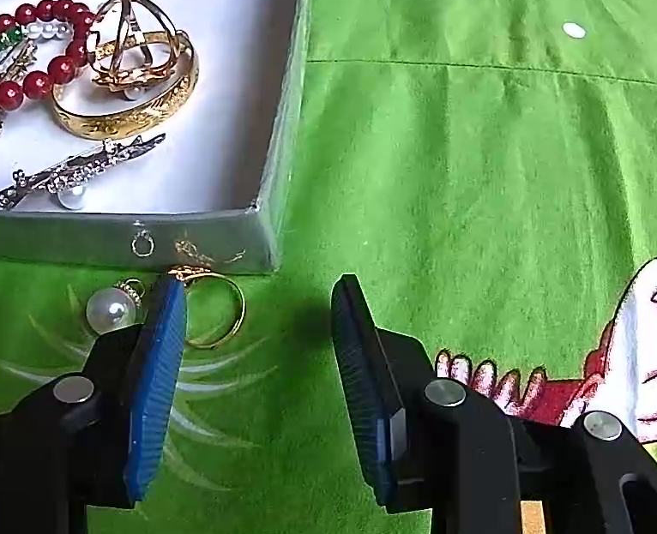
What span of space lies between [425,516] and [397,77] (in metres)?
0.14

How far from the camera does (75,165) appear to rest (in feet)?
0.53

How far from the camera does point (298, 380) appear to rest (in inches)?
5.16

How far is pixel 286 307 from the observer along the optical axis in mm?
140

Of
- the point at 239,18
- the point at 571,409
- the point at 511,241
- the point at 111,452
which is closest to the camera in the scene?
the point at 111,452

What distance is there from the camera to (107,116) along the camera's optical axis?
0.547 ft

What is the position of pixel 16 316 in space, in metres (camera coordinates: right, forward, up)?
(-0.094, 0.142, -0.019)

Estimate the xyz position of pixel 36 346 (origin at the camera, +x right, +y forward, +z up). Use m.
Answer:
(-0.084, 0.138, -0.027)

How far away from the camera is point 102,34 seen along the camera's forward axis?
193 millimetres

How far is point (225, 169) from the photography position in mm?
163

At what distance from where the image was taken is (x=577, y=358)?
127 mm

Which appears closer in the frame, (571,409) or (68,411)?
(68,411)

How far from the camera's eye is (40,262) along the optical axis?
0.15 metres

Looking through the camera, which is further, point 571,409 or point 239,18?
point 239,18

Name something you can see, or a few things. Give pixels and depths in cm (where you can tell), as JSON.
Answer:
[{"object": "silver clip", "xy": [81, 167], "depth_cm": 16.2}, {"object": "gold ring", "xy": [214, 309]}, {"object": "grey box", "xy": [47, 227], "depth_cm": 12.9}]

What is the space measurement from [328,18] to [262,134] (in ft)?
0.23

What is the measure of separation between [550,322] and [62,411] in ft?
0.38

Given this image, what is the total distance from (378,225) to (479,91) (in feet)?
0.22
